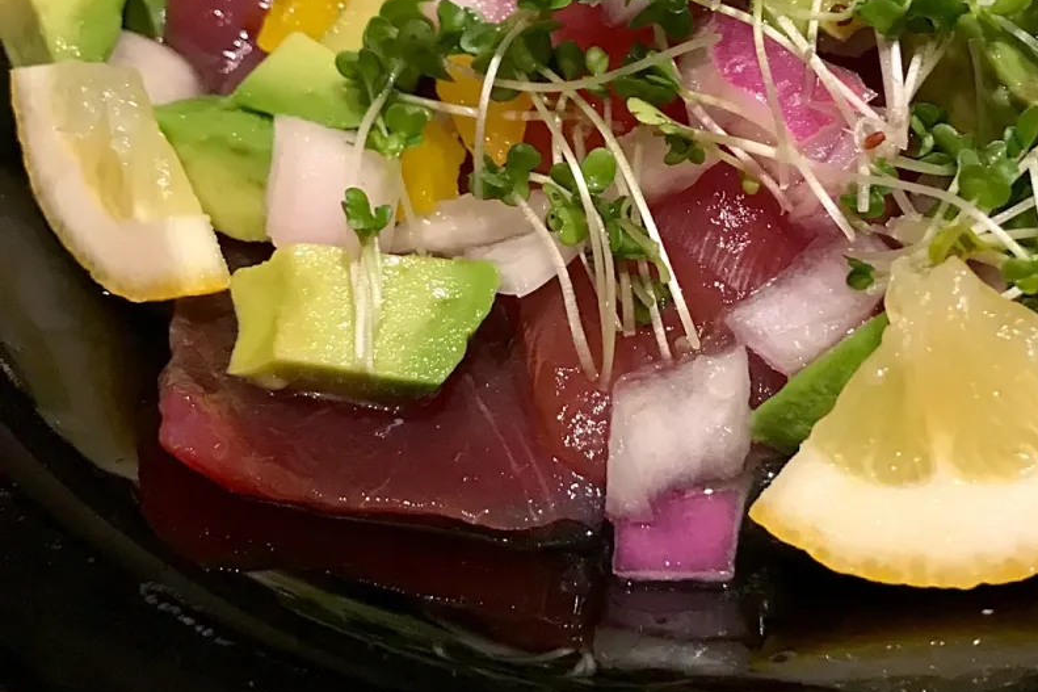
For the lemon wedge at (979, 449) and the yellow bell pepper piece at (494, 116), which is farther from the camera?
The yellow bell pepper piece.
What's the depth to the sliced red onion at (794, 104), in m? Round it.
Approximately 0.20 m.
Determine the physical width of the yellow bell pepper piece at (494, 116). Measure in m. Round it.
Approximately 0.01 m.
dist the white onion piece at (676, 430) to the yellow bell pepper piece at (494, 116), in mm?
Approximately 40 mm.
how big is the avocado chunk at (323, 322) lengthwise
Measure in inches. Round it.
Approximately 1 in.
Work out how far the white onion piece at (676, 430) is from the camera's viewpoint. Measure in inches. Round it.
Approximately 8 in.
